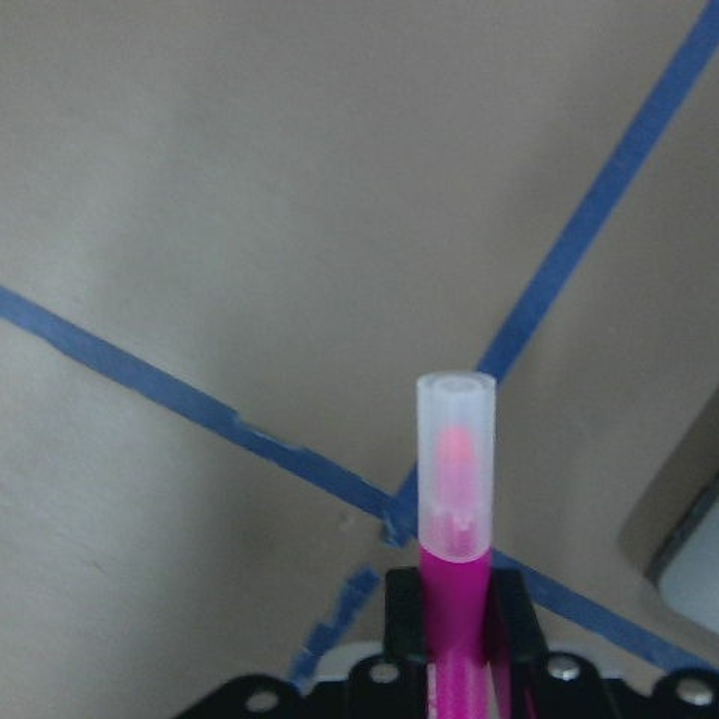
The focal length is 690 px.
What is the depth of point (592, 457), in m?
0.230
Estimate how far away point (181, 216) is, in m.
0.211
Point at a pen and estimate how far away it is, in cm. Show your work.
Location: (457, 400)
Edges: (421, 545), (489, 545)
Apparent size = 489 - 421 = 68 px
Real size ~ 1.4 cm
Depth = focal length * real size / apparent size = 690 * 1.4 / 68 = 14.2 cm
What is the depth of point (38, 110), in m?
0.204
